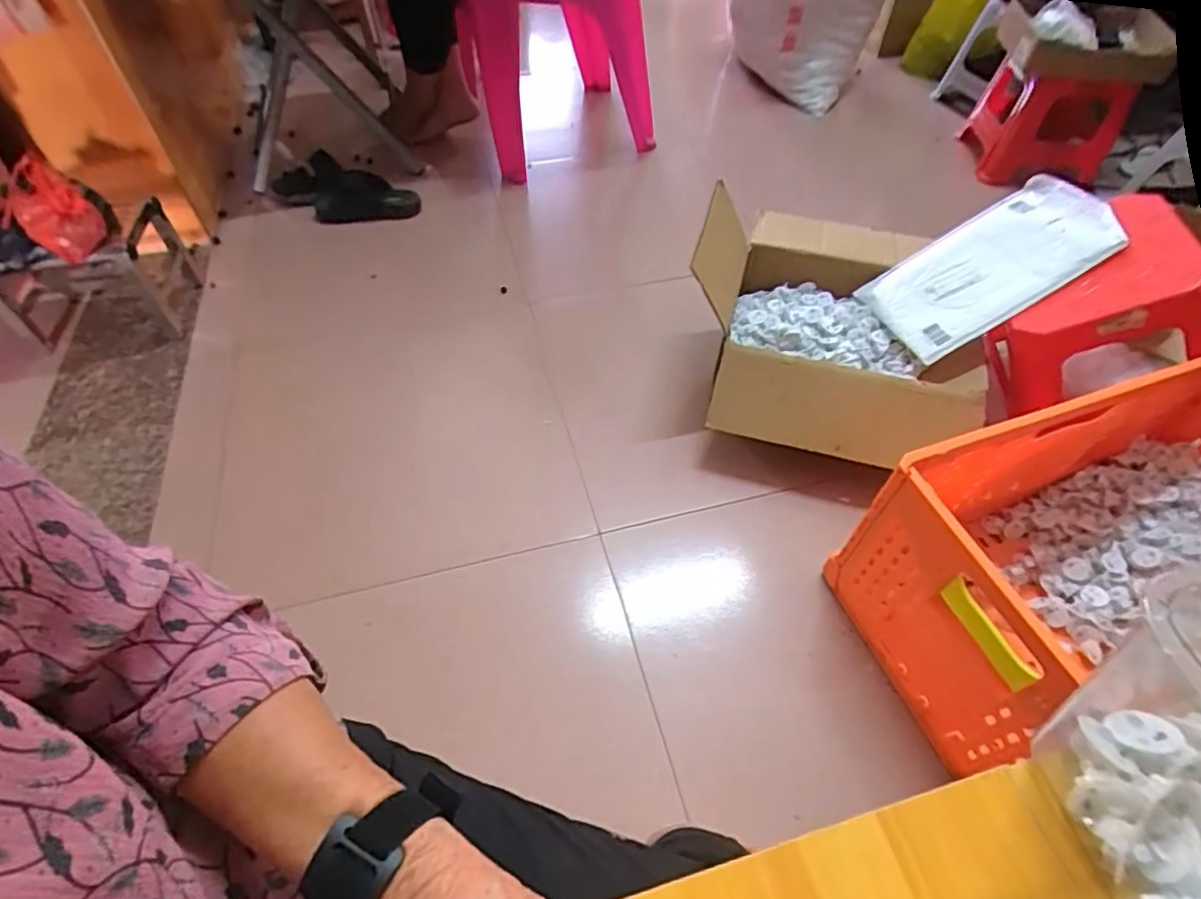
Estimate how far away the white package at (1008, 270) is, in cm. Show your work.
Endpoints: (891, 334), (1102, 200)
True size ~ 40.9 cm
Apparent size = sqrt((1102 - 891)**2 + (334 - 200)**2) = 250 px
Focal length ~ 620 px
Depth = focal length * true size / apparent size = 620 * 40.9 / 250 = 101.4 cm
